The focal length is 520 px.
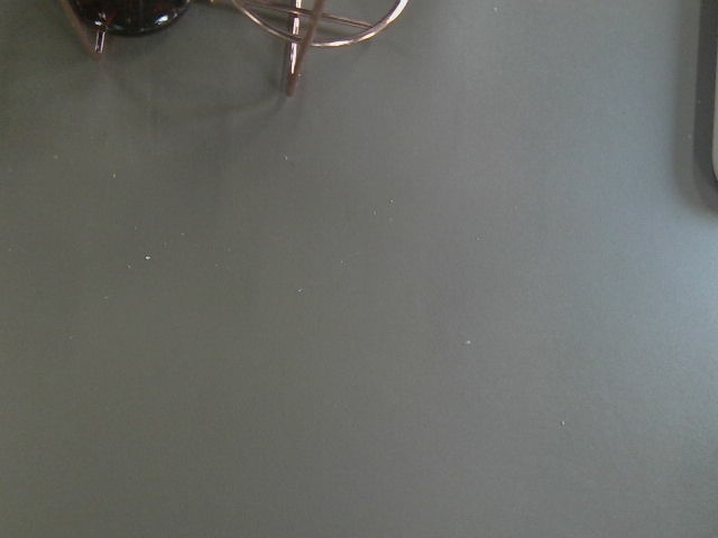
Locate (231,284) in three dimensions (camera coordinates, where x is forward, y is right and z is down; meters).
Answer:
(0.256, -0.063, 0.006)

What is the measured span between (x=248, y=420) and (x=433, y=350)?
0.102 metres

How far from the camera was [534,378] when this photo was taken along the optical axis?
296 mm

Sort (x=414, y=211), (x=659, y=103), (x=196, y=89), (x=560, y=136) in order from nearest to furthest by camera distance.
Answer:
1. (x=196, y=89)
2. (x=414, y=211)
3. (x=560, y=136)
4. (x=659, y=103)

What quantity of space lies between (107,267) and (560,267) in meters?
0.242

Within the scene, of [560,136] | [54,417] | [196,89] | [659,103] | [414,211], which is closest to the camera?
[54,417]

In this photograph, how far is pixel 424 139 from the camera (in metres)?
0.286

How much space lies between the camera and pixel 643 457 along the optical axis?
31.3cm

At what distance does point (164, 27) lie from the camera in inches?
9.82

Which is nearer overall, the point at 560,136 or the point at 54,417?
the point at 54,417

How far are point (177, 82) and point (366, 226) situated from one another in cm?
11.7

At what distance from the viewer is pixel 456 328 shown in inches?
11.23

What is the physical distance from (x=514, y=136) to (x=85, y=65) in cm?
22.5

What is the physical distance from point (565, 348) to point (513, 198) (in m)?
0.092

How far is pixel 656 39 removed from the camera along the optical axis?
1.085ft

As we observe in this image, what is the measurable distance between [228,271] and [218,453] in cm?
8.8

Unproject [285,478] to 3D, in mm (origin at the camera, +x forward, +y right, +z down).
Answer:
(259, -37, 102)

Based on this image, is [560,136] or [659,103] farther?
[659,103]

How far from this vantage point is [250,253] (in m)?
0.259

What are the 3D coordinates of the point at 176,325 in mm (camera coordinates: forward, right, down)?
(249, -87, 26)

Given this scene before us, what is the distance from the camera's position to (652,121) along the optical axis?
32.6 centimetres

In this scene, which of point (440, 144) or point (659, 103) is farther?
point (659, 103)

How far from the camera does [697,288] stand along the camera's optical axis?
12.97 inches
